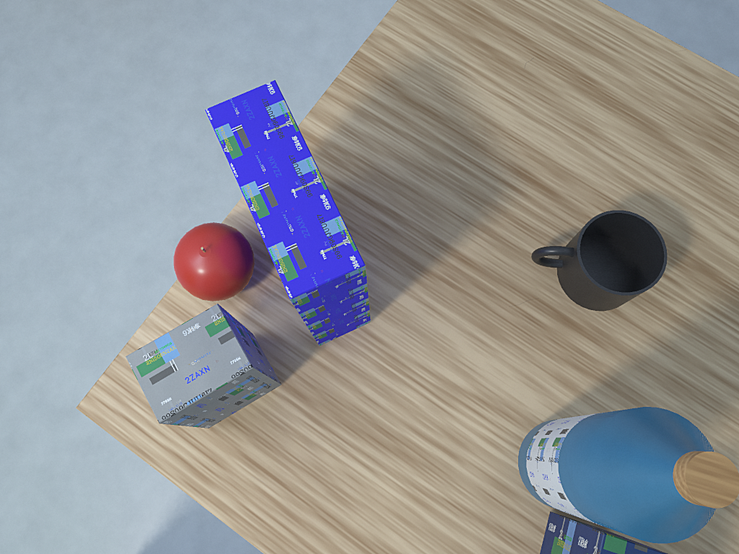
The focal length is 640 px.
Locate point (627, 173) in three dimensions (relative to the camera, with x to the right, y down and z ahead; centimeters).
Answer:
(29.5, -11.8, 73.5)

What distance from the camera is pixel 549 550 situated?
23.85 inches

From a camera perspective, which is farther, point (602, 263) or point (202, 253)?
point (602, 263)

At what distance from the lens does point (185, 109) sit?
160.2 centimetres

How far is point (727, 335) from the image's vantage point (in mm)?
686

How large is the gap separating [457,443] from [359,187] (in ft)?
0.99

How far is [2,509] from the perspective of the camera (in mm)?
1369

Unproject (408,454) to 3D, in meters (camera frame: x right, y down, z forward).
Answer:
(0.040, 0.183, 0.661)

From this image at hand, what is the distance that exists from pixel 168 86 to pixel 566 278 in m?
1.28

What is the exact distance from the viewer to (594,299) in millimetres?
658

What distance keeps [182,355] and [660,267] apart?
459 mm

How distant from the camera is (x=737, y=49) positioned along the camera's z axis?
63.60 inches

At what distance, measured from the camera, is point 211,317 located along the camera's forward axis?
542 millimetres

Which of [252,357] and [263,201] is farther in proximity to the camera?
[252,357]

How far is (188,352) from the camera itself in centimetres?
53.5

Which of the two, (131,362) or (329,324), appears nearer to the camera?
(131,362)

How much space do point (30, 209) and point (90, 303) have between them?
28.7 centimetres

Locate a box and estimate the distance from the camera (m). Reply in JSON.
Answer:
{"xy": [203, 370], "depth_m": 0.531}
